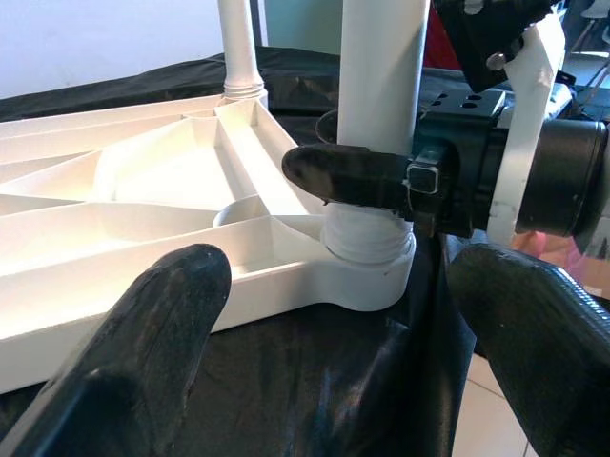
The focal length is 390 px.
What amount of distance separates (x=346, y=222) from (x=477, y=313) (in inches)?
4.41

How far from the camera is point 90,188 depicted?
298mm

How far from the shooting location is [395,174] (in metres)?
0.16

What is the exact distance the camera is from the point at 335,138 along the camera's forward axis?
0.21m

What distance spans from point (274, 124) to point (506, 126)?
249 millimetres

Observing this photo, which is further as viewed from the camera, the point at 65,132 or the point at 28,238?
the point at 65,132

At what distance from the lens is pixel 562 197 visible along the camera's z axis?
143mm

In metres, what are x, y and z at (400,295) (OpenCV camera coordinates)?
(0.051, 0.038, 0.218)

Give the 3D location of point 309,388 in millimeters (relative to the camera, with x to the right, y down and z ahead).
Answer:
(-1, 75, 180)

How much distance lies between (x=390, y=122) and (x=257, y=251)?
0.11m

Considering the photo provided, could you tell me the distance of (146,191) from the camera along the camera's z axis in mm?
306

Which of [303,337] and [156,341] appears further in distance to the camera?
[303,337]

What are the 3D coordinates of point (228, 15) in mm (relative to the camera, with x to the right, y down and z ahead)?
(-84, -216, 387)

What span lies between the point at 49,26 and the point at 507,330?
73.1cm

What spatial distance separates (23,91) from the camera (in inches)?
22.13

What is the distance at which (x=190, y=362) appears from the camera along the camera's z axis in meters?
0.08

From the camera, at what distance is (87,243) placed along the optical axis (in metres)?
0.24

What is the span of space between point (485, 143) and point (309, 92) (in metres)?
0.39

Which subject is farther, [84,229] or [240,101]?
[240,101]

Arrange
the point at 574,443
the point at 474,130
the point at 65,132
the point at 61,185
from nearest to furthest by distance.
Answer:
the point at 574,443
the point at 474,130
the point at 61,185
the point at 65,132

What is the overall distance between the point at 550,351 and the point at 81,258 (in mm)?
212

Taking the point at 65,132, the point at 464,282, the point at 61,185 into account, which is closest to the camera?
the point at 464,282

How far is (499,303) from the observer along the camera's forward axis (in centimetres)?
8.0
